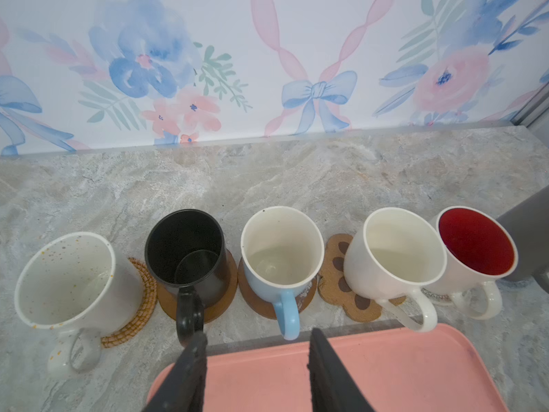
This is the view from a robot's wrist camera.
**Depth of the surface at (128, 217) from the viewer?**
13.9 inches.

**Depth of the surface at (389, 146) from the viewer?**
19.1 inches.

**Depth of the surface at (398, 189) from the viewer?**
16.8 inches.

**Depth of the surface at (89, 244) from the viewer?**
9.4 inches.

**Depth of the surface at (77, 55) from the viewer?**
12.9 inches.

